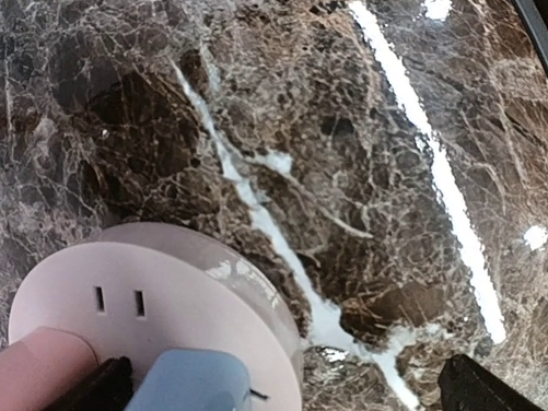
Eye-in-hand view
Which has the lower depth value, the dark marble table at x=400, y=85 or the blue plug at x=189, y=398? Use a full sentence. Of the dark marble table at x=400, y=85 and the blue plug at x=189, y=398, nearest the camera position is the blue plug.
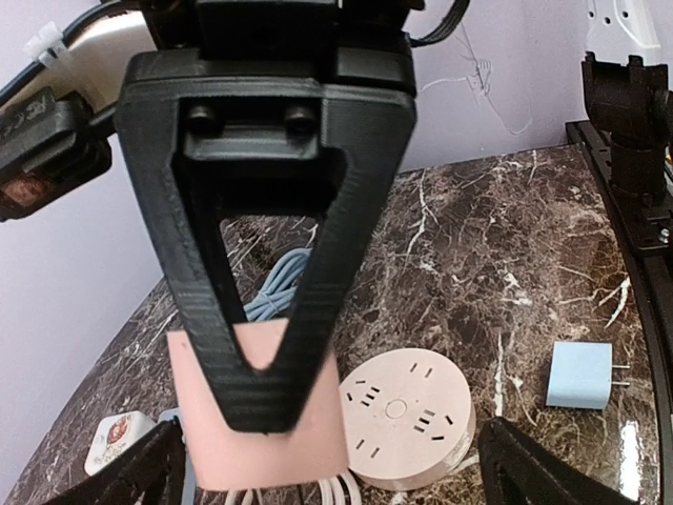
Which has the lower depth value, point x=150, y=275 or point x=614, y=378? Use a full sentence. Of point x=150, y=275 and point x=614, y=378, nearest the camera position is point x=614, y=378.
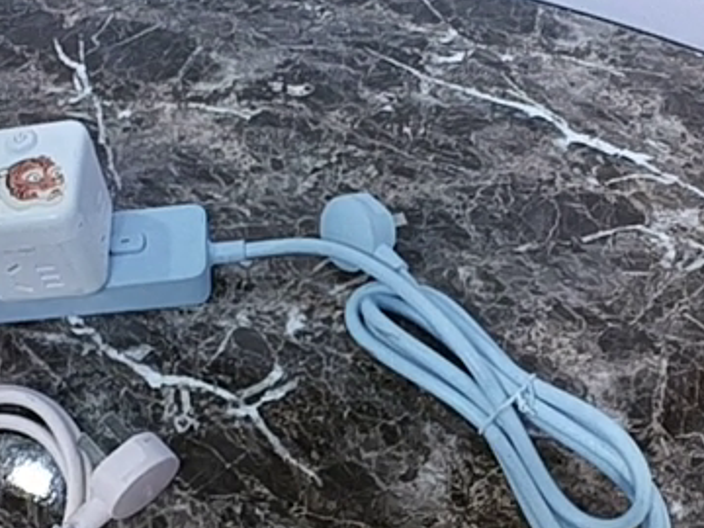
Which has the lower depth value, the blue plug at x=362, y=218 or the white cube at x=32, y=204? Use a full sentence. Of the blue plug at x=362, y=218 and the white cube at x=32, y=204, nearest the camera position is the white cube.
